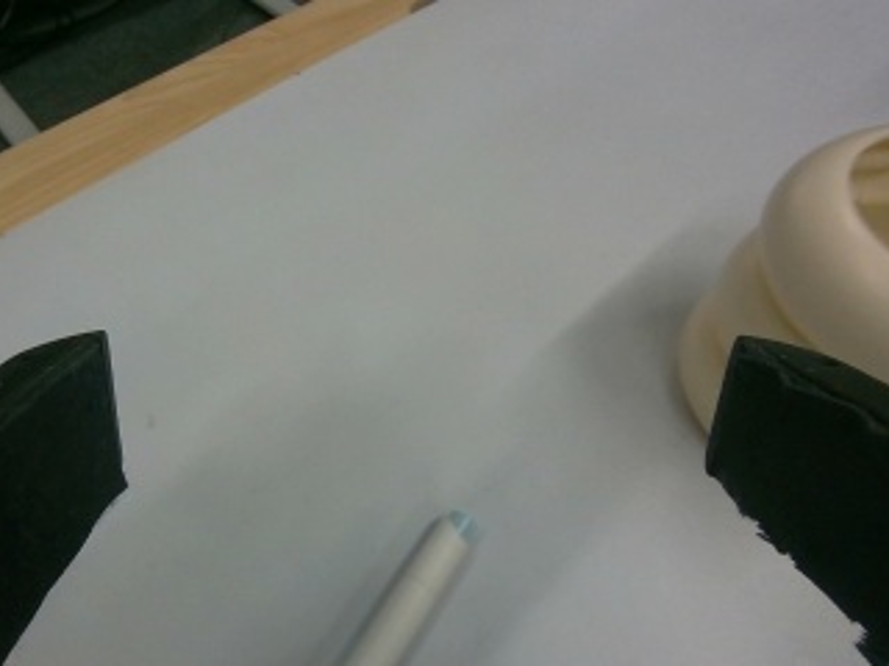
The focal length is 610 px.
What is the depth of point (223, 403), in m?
0.250
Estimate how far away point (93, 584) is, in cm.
21.1
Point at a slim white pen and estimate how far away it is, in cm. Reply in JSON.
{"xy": [406, 589], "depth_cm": 20.0}
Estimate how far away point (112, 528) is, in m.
0.222
